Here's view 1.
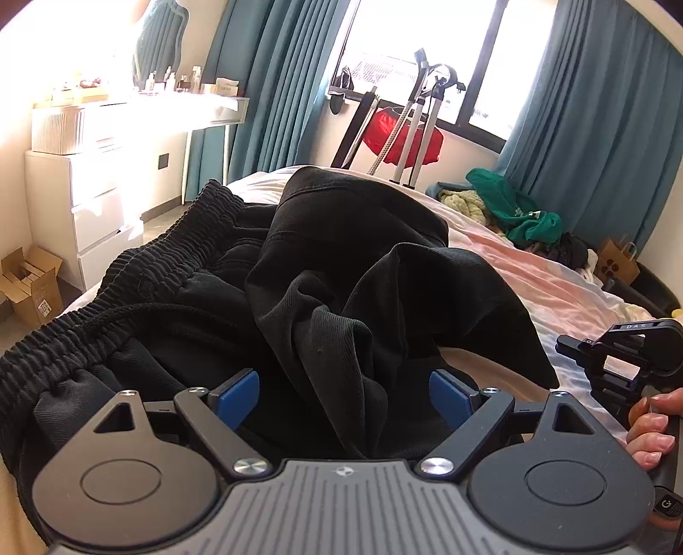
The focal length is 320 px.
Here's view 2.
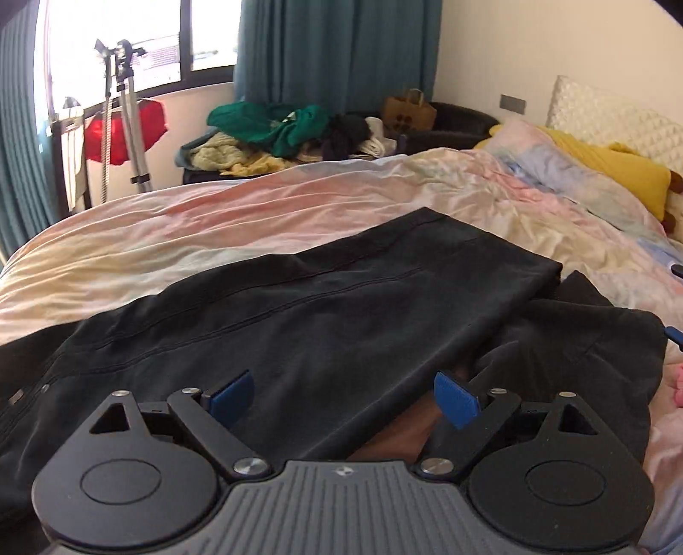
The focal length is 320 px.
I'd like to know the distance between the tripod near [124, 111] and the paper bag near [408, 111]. Approximately 57.6 inches.
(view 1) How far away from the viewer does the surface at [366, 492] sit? Approximately 2.1 inches.
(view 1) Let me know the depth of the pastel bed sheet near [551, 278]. Approximately 25.4 inches.
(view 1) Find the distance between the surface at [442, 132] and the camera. Approximately 65.3 inches.
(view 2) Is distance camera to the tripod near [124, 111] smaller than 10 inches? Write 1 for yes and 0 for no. 0
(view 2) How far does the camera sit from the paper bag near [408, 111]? Approximately 62.6 inches.
